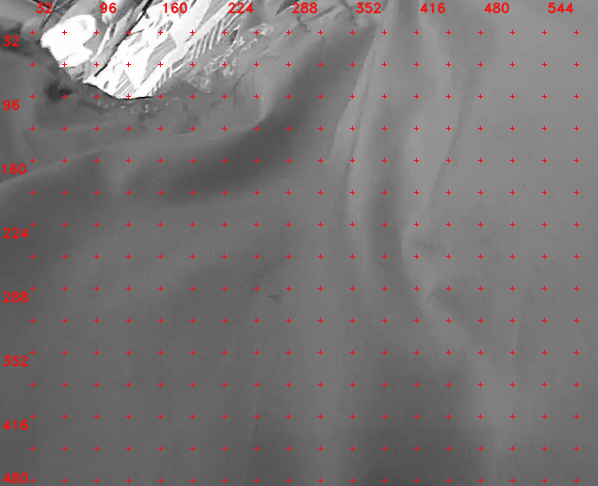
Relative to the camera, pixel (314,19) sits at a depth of 27.2 centimeters.
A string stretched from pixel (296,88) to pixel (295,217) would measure 7.5 centimeters.
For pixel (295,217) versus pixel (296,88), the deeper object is pixel (296,88).
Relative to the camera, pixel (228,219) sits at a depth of 19.5 centimeters.
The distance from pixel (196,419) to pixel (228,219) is 7.5 centimeters.
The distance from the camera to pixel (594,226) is 11.1 centimeters.
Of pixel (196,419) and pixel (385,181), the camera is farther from pixel (385,181).
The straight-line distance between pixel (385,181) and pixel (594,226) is 7.2 centimeters.
